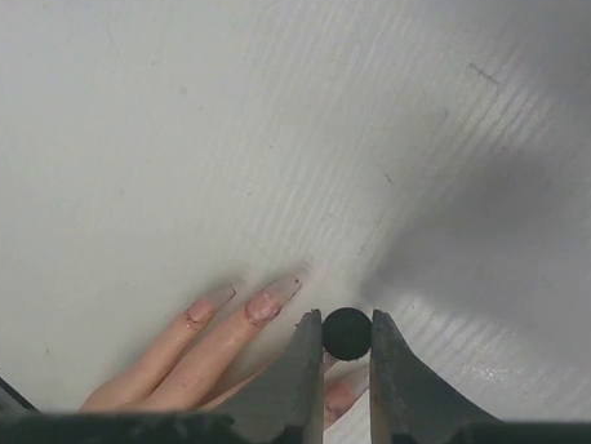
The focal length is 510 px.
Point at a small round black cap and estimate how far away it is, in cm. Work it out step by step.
Position in the image: (347, 327)
Endpoints: (347, 307), (347, 360)
Size in pixels = 360 - 307 = 53 px
Physical size ≈ 1.6 cm
Distance = focal length * physical size / size in pixels = 510 * 1.6 / 53 = 15.4 cm
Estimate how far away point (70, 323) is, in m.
0.25
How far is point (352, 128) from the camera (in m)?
0.17
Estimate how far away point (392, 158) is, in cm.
16.4
